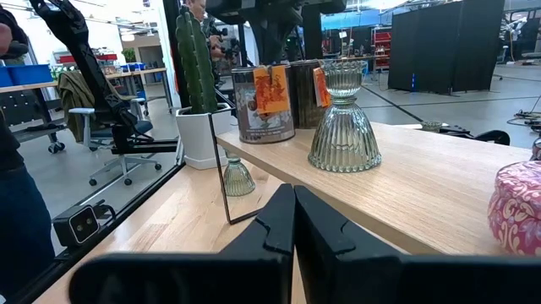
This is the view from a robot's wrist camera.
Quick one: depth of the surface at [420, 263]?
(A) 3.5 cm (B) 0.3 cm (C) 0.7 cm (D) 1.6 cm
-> A
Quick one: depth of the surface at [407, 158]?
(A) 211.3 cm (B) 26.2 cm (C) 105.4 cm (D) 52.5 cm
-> B
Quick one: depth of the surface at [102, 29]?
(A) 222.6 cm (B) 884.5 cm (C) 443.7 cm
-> C
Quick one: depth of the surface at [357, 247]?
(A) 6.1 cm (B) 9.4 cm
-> A
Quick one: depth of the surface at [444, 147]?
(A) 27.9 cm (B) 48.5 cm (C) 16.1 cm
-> A
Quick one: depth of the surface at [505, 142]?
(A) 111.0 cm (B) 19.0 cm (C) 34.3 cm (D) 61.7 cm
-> D
